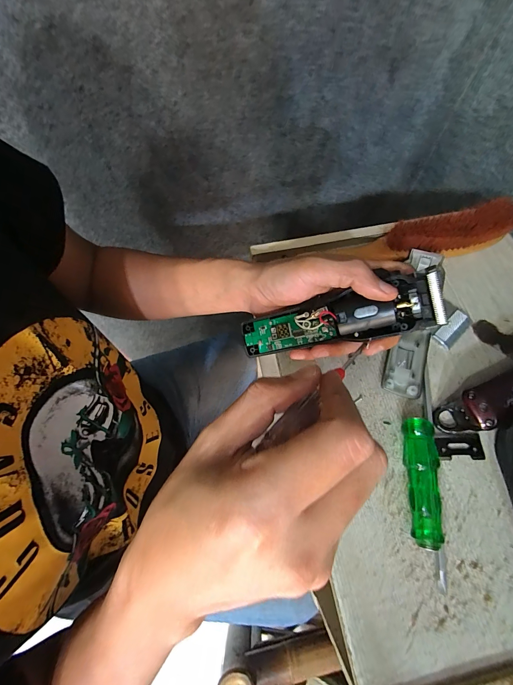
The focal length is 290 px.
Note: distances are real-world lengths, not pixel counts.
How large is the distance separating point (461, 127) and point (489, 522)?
496mm

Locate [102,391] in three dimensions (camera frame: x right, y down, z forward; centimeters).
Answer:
(-14.8, 4.8, 28.5)

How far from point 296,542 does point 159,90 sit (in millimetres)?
485

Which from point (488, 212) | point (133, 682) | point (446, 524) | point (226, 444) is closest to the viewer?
point (226, 444)

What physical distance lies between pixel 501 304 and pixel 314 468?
32.4cm

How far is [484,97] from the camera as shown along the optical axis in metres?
0.381

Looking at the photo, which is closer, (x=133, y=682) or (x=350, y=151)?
(x=133, y=682)

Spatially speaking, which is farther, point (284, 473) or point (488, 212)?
point (488, 212)

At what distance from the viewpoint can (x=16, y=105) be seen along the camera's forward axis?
35.4cm

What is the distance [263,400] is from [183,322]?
2.543 ft

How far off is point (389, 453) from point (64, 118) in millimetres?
528

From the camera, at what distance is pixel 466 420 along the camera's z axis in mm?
244

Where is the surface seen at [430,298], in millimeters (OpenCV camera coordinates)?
(131, -33, 220)

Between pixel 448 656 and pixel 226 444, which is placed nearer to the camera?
pixel 226 444

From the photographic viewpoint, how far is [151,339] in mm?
915

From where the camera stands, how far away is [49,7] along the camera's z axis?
0.966ft

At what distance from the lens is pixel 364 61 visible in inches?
15.58

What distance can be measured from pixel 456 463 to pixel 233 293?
0.819 ft

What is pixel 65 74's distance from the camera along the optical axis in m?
0.342

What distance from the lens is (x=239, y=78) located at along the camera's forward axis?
0.379m

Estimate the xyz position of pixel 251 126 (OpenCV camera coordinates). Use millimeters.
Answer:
(-6, -311, 434)

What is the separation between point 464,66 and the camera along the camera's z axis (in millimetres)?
396

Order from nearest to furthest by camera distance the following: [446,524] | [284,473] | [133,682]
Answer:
[284,473] < [133,682] < [446,524]
